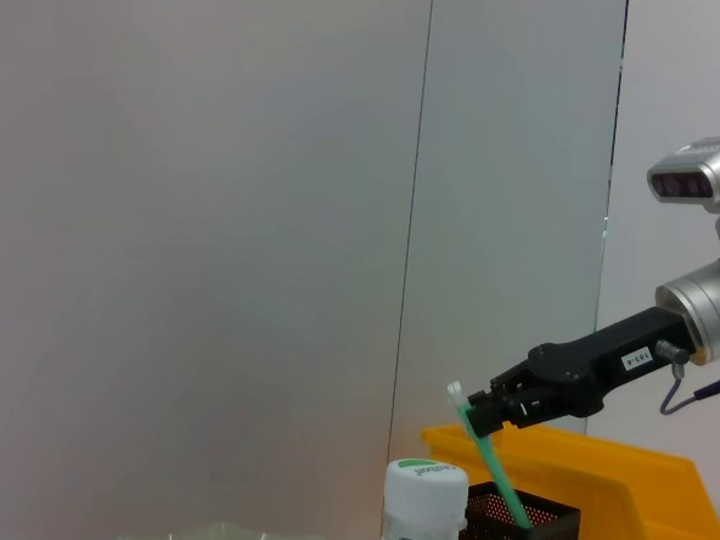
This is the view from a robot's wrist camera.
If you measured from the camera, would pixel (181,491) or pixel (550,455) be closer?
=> Pixel (181,491).
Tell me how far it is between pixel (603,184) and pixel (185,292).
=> Approx. 657 millimetres.
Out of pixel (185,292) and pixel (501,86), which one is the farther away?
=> Pixel (501,86).
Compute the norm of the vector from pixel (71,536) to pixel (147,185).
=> Approx. 234 millimetres.
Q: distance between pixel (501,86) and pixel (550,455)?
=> Approx. 384 millimetres.
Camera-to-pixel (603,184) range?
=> Approx. 990 millimetres.
